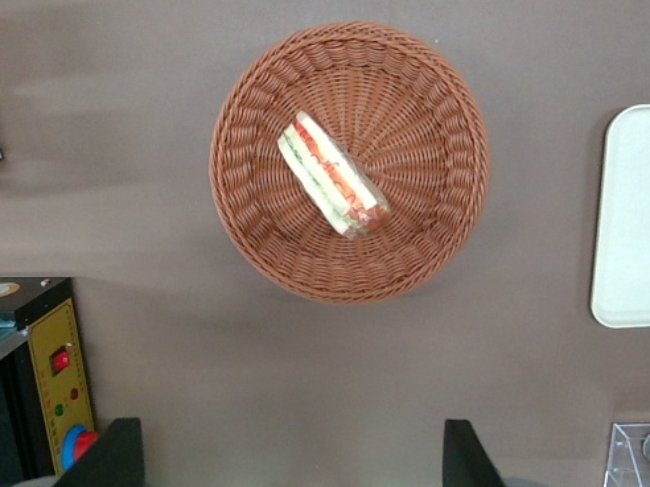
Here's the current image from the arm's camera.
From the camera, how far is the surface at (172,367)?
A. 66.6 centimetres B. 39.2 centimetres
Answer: A
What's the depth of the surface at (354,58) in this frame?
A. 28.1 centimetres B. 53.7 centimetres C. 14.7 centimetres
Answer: B
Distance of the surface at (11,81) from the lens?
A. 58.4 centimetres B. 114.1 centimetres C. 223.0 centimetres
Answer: A
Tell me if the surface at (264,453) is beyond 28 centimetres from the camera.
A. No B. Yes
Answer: B
